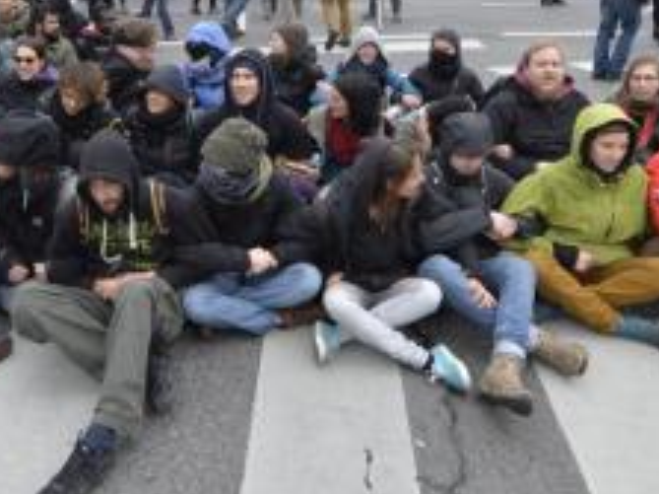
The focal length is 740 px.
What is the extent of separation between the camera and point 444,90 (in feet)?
18.5

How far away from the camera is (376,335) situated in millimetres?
3471

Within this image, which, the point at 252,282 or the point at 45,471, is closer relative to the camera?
the point at 45,471

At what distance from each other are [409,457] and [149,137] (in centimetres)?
247

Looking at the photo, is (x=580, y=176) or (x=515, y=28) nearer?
(x=580, y=176)

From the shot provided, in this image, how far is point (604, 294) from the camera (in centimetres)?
381

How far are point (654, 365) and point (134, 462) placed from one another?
2.37 meters

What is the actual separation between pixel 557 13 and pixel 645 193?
35.0 feet

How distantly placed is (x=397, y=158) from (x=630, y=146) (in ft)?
3.73

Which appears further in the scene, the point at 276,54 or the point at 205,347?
the point at 276,54

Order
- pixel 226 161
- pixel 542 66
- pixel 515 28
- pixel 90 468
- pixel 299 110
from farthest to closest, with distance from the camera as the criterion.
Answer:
pixel 515 28
pixel 299 110
pixel 542 66
pixel 226 161
pixel 90 468

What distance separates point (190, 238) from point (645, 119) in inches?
116

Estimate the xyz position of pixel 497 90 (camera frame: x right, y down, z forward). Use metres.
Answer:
(1.13, -1.09, 5.10)

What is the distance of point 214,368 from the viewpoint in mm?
3446

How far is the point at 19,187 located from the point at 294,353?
1.58 meters

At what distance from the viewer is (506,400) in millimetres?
3207

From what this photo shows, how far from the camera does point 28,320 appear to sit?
3.10 metres

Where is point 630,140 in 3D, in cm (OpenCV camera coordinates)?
(139, -52, 358)

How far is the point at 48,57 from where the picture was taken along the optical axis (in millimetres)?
5775

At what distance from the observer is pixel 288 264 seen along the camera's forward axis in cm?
369

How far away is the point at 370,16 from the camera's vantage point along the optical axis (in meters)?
12.3

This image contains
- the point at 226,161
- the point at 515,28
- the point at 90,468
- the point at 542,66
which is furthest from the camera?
the point at 515,28

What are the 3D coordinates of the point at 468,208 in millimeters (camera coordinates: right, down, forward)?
(668, -208, 3737)
